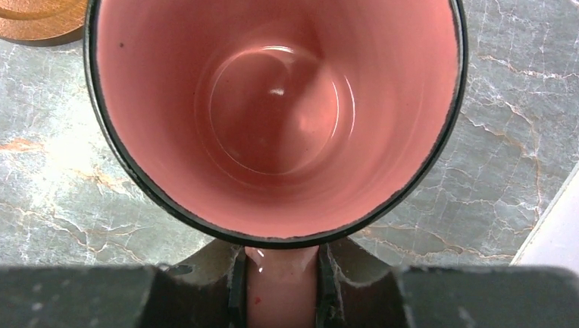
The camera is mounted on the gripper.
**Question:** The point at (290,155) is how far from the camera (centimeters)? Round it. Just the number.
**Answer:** 16

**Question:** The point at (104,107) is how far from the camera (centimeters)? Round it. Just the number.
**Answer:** 7

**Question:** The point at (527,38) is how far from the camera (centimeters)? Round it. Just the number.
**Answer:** 21

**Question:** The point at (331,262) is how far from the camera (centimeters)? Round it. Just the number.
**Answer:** 9

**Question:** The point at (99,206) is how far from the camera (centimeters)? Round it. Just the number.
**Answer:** 19

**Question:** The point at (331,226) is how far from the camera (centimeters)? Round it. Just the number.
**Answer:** 8

